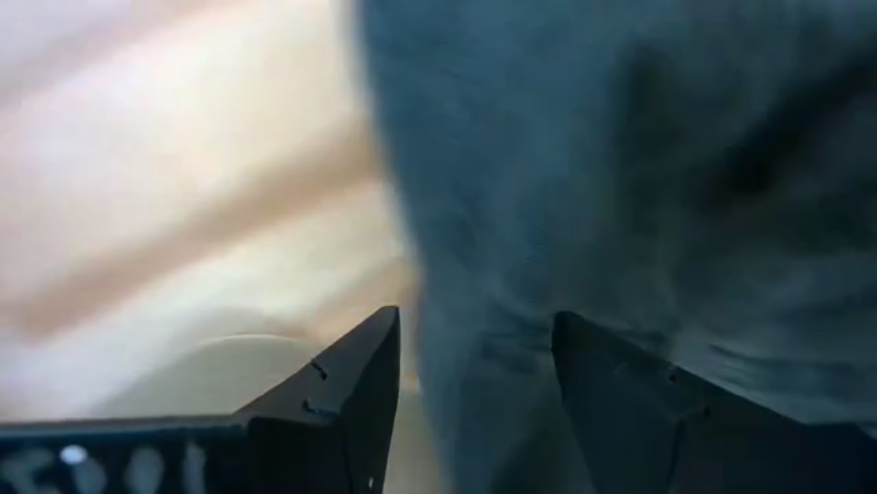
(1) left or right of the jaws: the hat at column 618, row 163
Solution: right
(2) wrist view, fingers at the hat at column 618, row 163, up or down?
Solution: up
